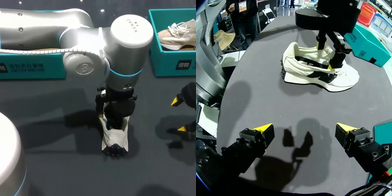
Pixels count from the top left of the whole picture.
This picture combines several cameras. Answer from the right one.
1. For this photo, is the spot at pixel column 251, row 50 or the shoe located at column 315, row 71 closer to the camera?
shoe located at column 315, row 71
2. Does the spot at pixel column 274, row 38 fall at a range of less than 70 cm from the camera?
yes
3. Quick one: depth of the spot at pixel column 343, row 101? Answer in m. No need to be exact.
0.27
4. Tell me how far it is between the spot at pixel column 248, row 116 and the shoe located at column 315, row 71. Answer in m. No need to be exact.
0.24
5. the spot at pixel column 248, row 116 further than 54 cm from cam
no
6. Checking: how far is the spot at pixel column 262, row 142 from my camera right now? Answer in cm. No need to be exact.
8
